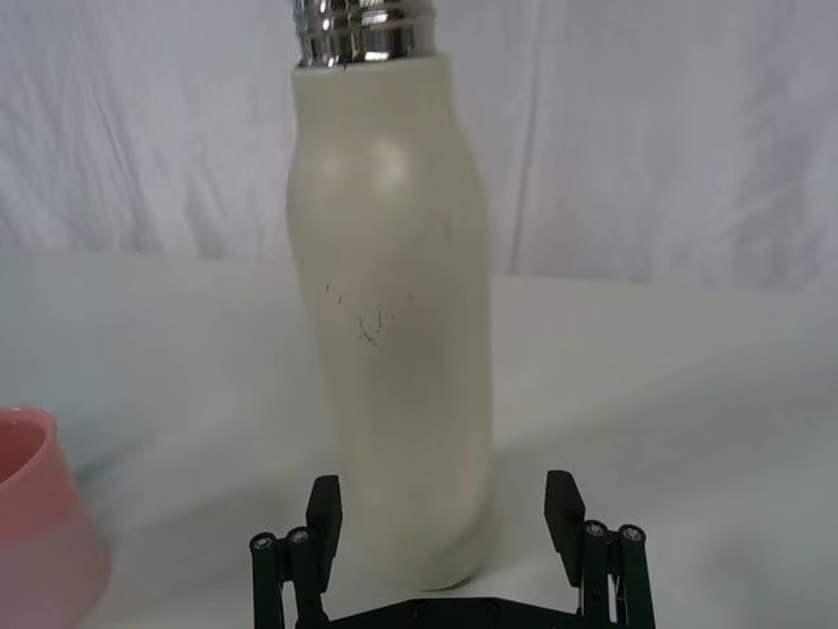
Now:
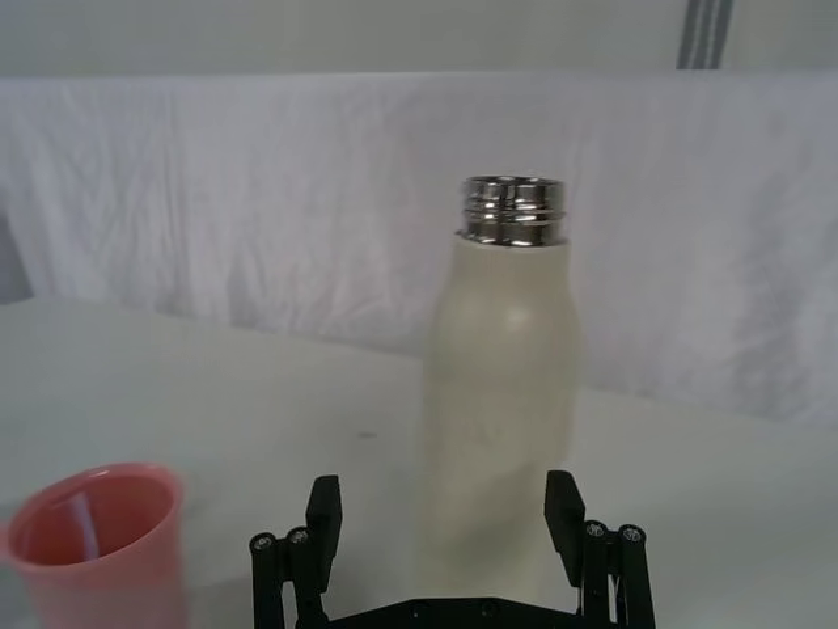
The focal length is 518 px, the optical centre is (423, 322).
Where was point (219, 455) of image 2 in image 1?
[171, 388]
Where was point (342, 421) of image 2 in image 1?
[304, 339]
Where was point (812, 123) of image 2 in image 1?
out of view
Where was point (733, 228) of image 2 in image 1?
[729, 72]
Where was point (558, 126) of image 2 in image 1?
out of view
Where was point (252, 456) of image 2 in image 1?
[205, 385]
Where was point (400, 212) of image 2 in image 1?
hidden
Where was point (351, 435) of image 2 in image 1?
[312, 353]
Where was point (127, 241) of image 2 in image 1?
[76, 179]
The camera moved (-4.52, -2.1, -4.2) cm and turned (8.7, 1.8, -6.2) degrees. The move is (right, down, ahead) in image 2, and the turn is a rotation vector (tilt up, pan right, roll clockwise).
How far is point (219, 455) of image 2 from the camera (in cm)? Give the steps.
In image 1: (171, 388)
Lens distortion: small
With the camera's turn undone = (171, 388) rotated by (-8.7, -1.8, 6.2) degrees = (133, 442)
Parallax in x = 133 - 219 = -86 px
Pixels from centre = 133 - 423 = -290 px
Depth = (focal length * move right - pixels from centre * move ahead) / parallax = (518 * (-4.52) - (-290) * (-4.2)) / (-86) = (-2341.36 - 1218) / (-86) = -3559.36 / (-86) = 41.4 cm
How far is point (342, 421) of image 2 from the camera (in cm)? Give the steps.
In image 1: (304, 339)
Lens distortion: small
With the camera's turn undone = (304, 339) rotated by (-8.7, -1.8, 6.2) degrees = (279, 405)
Parallax in x = 279 - 342 = -63 px
Pixels from centre = 279 - 423 = -144 px
Depth = (focal length * move right - pixels from centre * move ahead) / parallax = (518 * (-4.52) - (-144) * (-4.2)) / (-63) = (-2341.36 - 604.8) / (-63) = -2946.16 / (-63) = 46.8 cm
